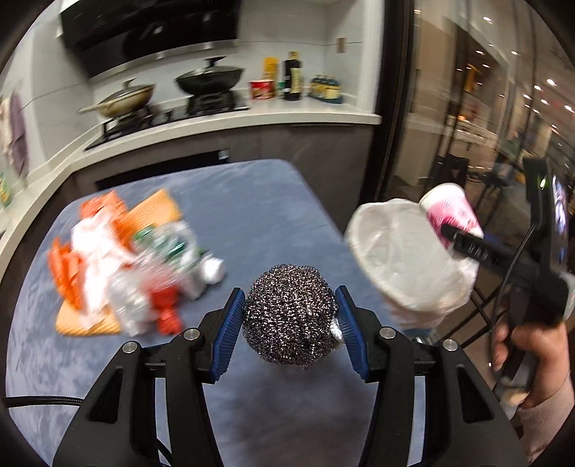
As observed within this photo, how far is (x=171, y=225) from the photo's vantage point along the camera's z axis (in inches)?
8.13

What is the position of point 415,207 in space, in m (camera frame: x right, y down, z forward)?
(0.272, -0.056, 0.413)

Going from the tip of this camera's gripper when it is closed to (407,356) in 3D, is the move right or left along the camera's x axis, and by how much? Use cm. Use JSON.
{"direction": "right", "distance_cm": 4.0}

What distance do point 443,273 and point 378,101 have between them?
0.807 meters

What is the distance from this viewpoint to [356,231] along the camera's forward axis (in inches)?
13.80

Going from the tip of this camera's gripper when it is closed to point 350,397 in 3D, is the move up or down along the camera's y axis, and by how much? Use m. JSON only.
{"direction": "down", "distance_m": 0.129}

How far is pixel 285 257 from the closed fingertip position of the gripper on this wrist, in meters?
0.176

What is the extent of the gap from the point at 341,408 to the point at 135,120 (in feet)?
3.916

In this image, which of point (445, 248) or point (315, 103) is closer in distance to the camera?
point (445, 248)

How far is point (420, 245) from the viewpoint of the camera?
0.440 m

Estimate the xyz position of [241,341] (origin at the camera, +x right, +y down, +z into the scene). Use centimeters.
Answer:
(-5.0, 11.5, 21.4)

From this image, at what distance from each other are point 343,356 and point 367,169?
972 mm

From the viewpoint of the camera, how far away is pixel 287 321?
0.095m

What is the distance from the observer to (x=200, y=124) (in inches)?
25.48

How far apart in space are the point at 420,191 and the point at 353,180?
34.7 cm

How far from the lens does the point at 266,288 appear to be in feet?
0.352

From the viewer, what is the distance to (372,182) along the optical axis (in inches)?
39.55

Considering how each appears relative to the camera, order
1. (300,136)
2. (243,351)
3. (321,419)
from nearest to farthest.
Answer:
(321,419) → (243,351) → (300,136)

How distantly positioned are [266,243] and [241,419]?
0.237 metres

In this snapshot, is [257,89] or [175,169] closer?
[175,169]

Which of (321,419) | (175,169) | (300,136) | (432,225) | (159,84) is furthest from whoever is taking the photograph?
(159,84)

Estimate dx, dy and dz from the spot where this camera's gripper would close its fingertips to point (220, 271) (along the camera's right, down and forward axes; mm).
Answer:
(-81, 10, 125)

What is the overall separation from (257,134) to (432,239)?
661mm

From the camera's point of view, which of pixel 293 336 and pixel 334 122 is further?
pixel 334 122

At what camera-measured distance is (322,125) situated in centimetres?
79.2

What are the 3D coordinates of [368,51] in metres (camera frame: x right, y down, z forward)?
(0.351, -0.795, 0.672)

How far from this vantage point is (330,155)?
891 mm
